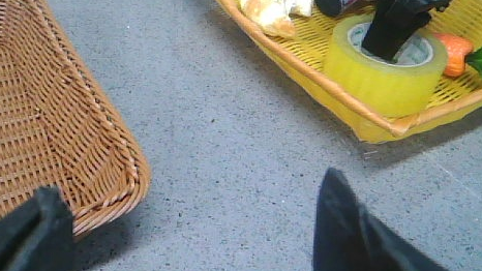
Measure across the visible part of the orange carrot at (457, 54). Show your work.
Physical size: about 4.3 cm
Opposite edges: (452, 34), (462, 73)
Apparent size = sqrt((462 - 452)^2 + (73 - 34)^2) = 40 px
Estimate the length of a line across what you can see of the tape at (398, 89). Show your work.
Physical size: about 10.0 cm
Opposite edges: (329, 50), (436, 82)
Apparent size = sqrt((436 - 329)^2 + (82 - 50)^2) = 112 px
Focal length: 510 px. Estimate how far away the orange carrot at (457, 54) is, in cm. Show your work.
Depth = focal length * physical size / apparent size = 510 * 4.3 / 40 = 54.8 cm
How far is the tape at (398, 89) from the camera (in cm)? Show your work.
Depth = focal length * physical size / apparent size = 510 * 10.0 / 112 = 45.5 cm
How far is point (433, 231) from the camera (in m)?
0.396
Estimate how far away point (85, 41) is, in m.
0.567
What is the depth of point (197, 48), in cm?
57.1
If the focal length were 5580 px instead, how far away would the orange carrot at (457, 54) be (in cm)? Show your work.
Depth = focal length * physical size / apparent size = 5580 * 4.3 / 40 = 599.9 cm
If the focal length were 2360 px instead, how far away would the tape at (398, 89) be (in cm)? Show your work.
Depth = focal length * physical size / apparent size = 2360 * 10.0 / 112 = 210.7 cm
